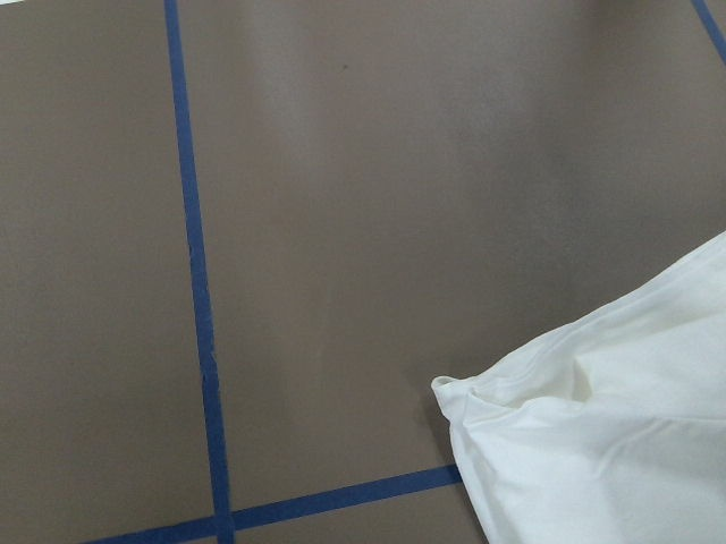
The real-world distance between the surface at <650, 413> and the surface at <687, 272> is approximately 93 mm.
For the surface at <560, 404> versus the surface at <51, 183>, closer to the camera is the surface at <560, 404>.
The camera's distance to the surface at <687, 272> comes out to 325 mm.
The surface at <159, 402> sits 306 mm from the camera.
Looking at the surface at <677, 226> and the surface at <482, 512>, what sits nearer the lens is the surface at <482, 512>.
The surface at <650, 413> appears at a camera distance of 296 mm.
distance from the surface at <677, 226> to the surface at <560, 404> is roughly 144 mm
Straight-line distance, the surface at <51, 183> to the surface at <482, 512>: 341 mm.
